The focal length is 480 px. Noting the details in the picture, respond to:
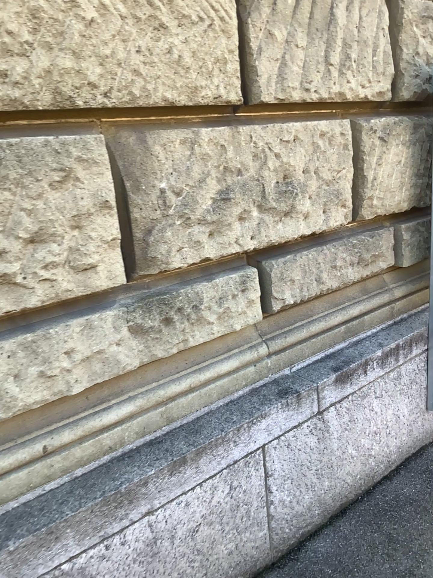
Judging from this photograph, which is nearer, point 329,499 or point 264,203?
point 264,203

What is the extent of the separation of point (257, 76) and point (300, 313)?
955mm

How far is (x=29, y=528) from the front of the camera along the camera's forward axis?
4.12 feet

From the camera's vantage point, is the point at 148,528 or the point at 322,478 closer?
the point at 148,528

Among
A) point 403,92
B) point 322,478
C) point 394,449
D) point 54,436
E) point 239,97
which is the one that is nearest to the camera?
point 54,436

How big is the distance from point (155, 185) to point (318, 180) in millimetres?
752

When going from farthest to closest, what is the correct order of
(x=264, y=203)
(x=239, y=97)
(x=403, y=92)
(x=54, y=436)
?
(x=403, y=92), (x=264, y=203), (x=239, y=97), (x=54, y=436)

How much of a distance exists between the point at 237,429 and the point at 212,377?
20 centimetres

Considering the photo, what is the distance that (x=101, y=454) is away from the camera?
150cm

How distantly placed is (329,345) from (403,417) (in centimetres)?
63

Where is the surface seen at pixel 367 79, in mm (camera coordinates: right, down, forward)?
(643, -860, 2021)

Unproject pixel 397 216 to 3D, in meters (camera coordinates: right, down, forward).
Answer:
(0.91, -0.33, 2.39)

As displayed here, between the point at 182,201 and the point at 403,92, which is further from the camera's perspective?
the point at 403,92

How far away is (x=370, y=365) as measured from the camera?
6.97 ft

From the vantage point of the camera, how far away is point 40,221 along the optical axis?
125 cm

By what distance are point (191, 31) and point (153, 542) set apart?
1592 millimetres

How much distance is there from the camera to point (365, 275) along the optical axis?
7.41 ft

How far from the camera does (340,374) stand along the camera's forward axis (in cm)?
201

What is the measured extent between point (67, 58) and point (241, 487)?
149 cm

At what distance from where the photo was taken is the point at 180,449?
5.09 ft

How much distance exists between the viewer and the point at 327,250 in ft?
6.66

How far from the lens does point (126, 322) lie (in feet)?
4.79

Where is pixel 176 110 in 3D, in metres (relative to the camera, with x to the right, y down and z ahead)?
(-0.13, -0.56, 1.57)
